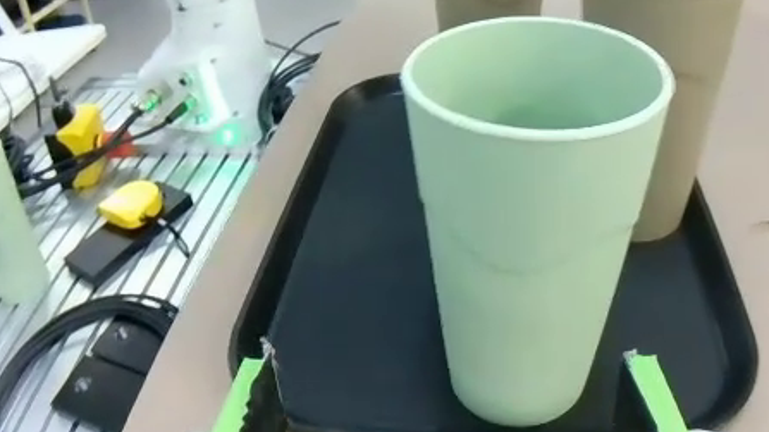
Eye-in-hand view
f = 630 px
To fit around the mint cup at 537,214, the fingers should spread 7 cm.
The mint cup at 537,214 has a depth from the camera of 18 cm.
